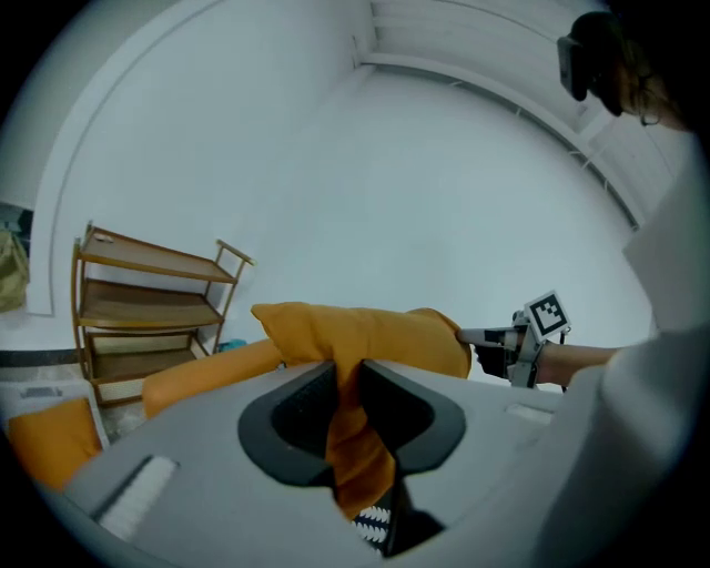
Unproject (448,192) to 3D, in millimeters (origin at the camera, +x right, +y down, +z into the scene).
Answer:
(512, -481, 764)

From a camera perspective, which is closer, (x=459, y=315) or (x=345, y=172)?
(x=459, y=315)

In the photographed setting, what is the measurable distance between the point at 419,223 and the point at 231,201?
3.445 feet

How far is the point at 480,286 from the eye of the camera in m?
0.694

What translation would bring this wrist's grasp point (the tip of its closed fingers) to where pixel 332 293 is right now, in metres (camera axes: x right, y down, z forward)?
(-0.112, 0.003, 0.725)

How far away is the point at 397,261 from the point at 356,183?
1.635 feet

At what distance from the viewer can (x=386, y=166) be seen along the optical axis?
2.754 ft

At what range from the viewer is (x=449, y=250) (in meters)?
0.742

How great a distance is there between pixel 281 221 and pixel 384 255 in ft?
2.092

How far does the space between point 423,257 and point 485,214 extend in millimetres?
439

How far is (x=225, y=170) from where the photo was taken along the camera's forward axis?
0.665 meters

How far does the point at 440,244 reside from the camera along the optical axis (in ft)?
2.470

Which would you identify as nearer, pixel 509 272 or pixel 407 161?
pixel 509 272

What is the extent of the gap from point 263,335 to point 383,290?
73.2cm

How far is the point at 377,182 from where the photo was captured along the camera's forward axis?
0.840 metres

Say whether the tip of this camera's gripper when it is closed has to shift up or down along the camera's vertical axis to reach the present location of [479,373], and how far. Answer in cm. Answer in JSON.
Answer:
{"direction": "down", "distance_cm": 39.4}

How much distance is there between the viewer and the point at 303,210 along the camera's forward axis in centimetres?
90.4

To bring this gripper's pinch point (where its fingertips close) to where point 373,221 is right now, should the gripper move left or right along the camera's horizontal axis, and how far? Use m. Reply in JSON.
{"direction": "right", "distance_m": 0.096}

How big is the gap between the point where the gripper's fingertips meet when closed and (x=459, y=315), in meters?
0.778

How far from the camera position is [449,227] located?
750 millimetres

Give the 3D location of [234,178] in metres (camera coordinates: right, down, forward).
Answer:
(-0.662, -0.585, 0.734)

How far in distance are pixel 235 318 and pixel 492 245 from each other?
1534 mm

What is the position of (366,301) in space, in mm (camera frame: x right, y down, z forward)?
(65, 92, 799)

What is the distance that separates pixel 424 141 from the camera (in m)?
0.813
